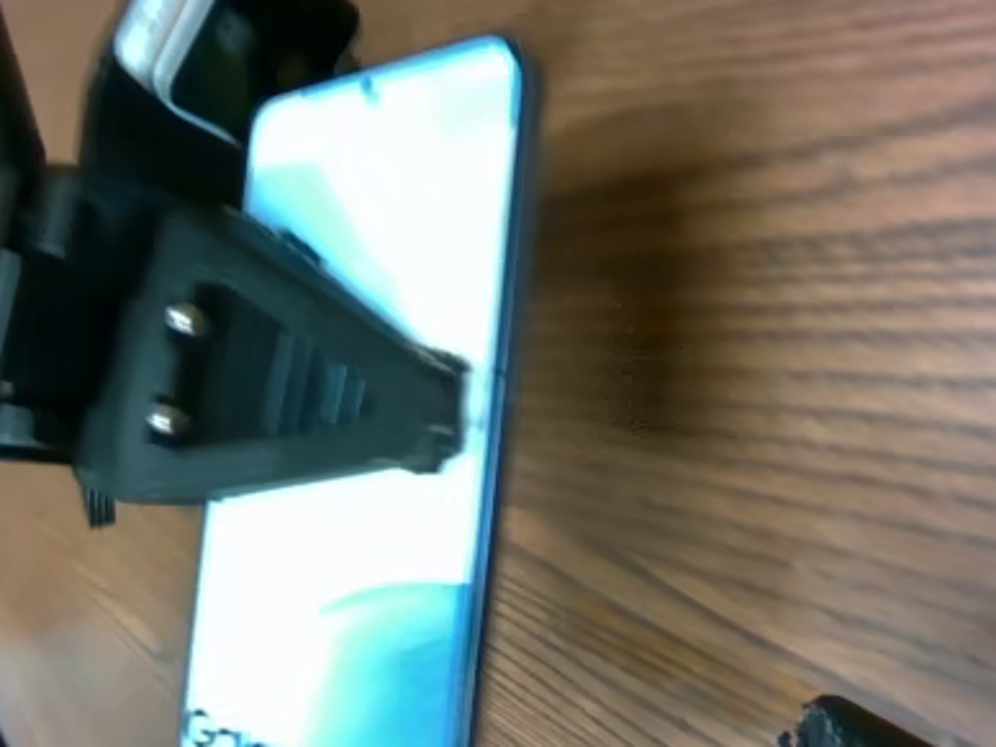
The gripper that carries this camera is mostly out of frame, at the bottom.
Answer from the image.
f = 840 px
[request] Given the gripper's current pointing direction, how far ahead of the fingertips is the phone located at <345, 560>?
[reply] 5.9 centimeters forward.
